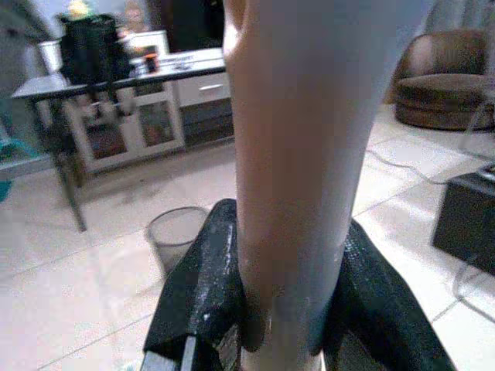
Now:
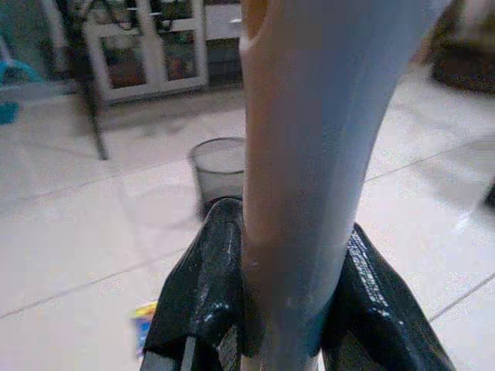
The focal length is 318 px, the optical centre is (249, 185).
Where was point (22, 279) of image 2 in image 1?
out of view
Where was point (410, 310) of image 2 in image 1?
on the gripper
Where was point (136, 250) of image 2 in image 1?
[102, 320]
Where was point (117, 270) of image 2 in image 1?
[83, 343]
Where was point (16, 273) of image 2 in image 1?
out of view
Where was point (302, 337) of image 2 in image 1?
on the gripper
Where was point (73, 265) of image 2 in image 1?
[44, 341]
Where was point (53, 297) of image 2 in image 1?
out of view
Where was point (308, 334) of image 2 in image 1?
on the gripper
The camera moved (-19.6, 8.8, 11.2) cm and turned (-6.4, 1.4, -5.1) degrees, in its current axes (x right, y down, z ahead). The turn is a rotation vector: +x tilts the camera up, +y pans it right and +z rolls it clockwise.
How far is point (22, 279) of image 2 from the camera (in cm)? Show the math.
Match in image 1: out of view, so can't triangulate
Estimated depth ≈ 84.9 cm
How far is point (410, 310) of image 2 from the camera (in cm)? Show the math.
Match in image 1: it moves with the camera, so can't triangulate
Estimated depth ≈ 5.7 cm
